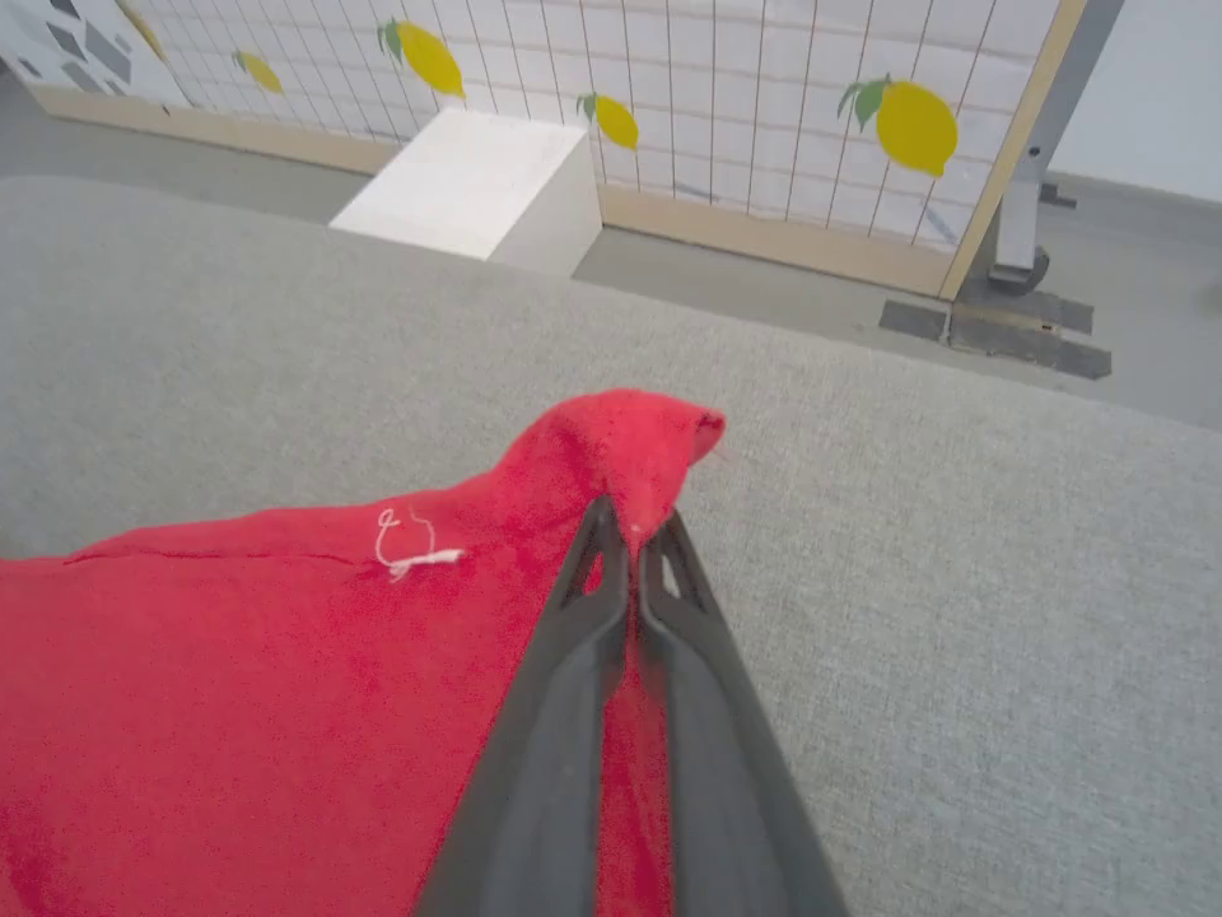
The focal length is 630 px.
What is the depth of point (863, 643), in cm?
20.6
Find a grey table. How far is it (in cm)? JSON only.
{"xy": [1066, 610], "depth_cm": 20.9}
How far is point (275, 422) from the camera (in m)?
0.281
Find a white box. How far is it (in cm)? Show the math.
Position in the image: (469, 177)
Edge pixels: (388, 163), (600, 208)
Apparent size = √((600 − 388)² + (208 − 163)²) = 217 px
True size ≈ 27.5 cm
Depth = focal length × true size ÷ apparent size = 630 × 27.5 ÷ 217 = 79.8 cm
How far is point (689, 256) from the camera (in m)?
0.851
